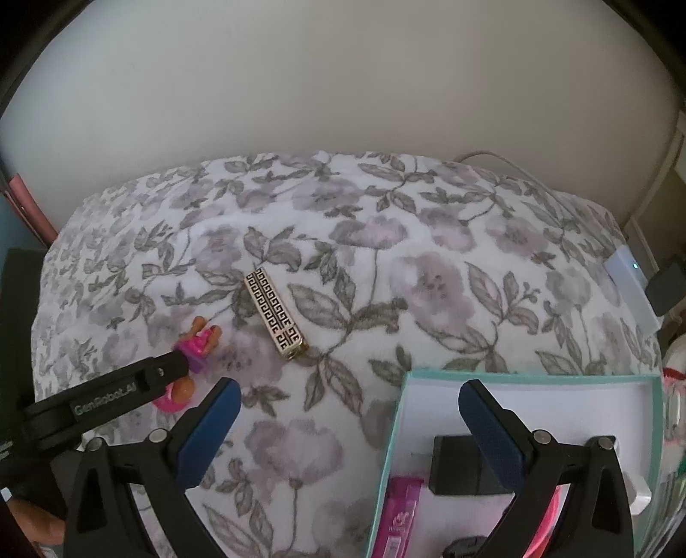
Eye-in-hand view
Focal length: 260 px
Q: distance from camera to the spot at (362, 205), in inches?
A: 10.2
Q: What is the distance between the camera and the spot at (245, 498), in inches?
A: 5.4
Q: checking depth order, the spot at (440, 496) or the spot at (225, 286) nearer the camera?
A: spot at (440, 496)
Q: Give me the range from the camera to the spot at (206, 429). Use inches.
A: 2.8
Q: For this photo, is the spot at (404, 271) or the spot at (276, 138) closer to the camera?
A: spot at (404, 271)
